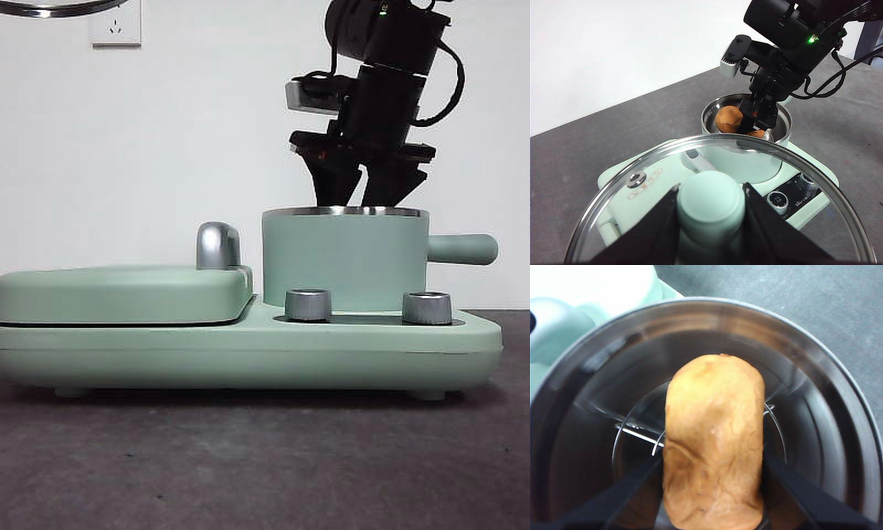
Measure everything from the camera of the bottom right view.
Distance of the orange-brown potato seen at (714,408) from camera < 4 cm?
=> no
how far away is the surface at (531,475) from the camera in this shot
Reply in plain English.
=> The surface at (531,475) appears at a camera distance of 10.0 cm.
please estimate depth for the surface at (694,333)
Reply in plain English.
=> In camera coordinates, the surface at (694,333) has a depth of 11.9 cm.
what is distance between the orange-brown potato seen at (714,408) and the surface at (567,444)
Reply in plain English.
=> The distance from the orange-brown potato seen at (714,408) to the surface at (567,444) is 7.1 cm.
